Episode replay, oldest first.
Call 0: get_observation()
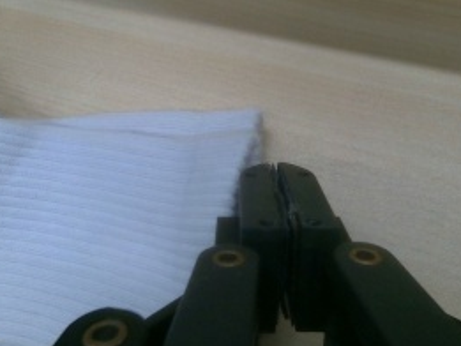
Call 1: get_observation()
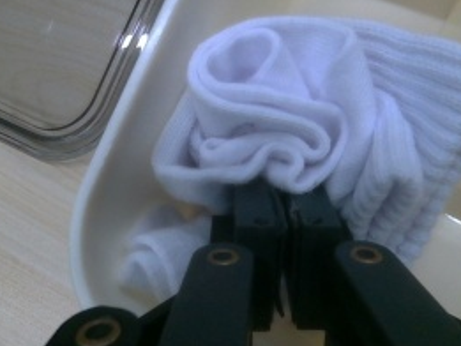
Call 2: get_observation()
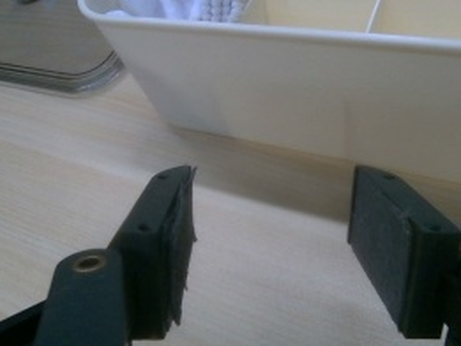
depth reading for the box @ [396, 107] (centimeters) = 13.4
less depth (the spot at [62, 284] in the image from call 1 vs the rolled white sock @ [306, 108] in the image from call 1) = rolled white sock @ [306, 108] in the image from call 1
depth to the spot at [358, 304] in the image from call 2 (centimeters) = 14.3
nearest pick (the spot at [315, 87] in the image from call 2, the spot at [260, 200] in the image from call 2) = spot at [315, 87] in the image from call 2
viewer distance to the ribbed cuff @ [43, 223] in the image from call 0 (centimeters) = 10.7
